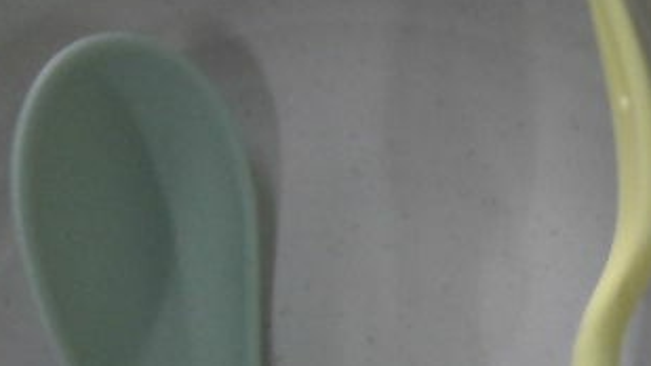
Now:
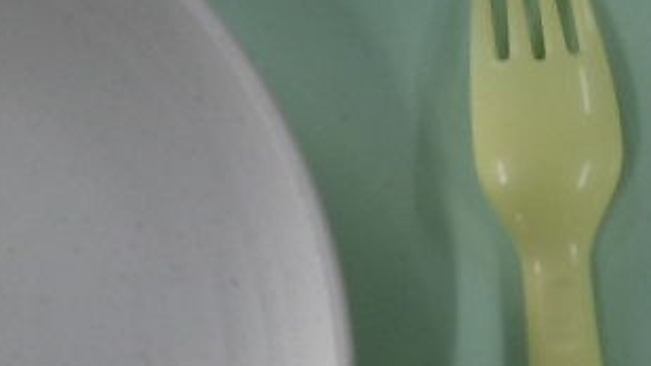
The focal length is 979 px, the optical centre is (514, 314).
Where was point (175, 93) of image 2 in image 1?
out of view
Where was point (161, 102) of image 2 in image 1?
out of view
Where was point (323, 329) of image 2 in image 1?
out of view
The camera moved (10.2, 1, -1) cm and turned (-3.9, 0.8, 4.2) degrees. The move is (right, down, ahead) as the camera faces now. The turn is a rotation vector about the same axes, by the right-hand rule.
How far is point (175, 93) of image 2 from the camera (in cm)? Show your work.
Match in image 1: out of view, so can't triangulate
Estimated depth: about 17.3 cm
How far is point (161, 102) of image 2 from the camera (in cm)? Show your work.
Match in image 1: out of view, so can't triangulate
Estimated depth: about 17.5 cm
